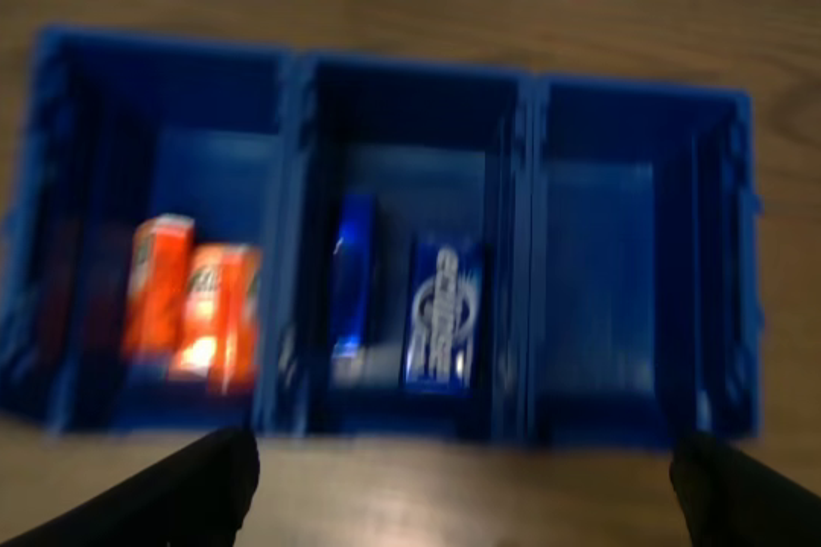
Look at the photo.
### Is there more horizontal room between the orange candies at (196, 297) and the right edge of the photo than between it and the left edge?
Yes.

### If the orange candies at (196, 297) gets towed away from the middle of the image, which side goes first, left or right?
Left.

